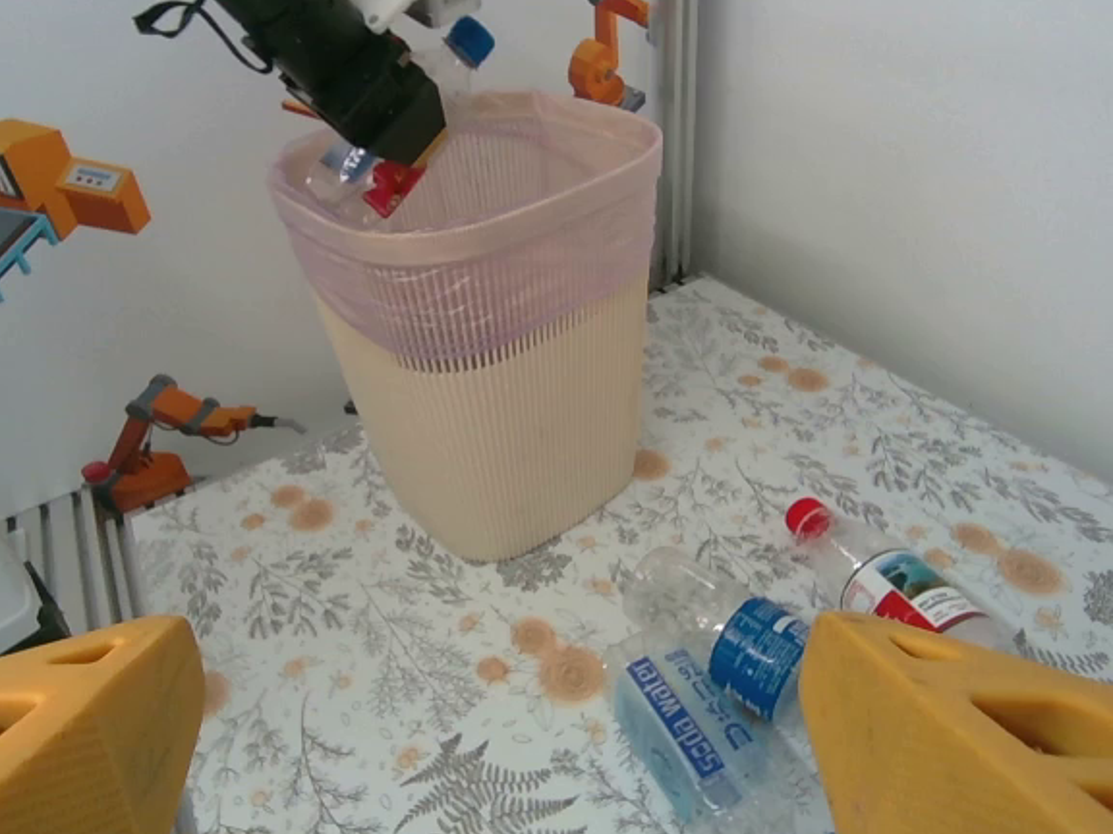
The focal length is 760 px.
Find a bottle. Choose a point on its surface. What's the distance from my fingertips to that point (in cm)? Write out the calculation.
Where the fingertips would meet: at (501, 652), depth ≈ 9.4 cm
Bottle: at (870, 574), depth ≈ 49.3 cm
Ahead = object depth - fingertip depth = 49.3 - 9.4 = 39.9 cm
Right of the fingertips ≈ 24.3 cm
Down from the fingertips ≈ 9.6 cm
Straight-line distance = sqrt(ahead^2 + right^2 + down^2) = sqrt(39.9^2 + 24.3^2 + 9.6^2) = 47.7 cm
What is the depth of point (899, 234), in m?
0.745
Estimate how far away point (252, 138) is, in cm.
68.5
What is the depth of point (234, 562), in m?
0.652
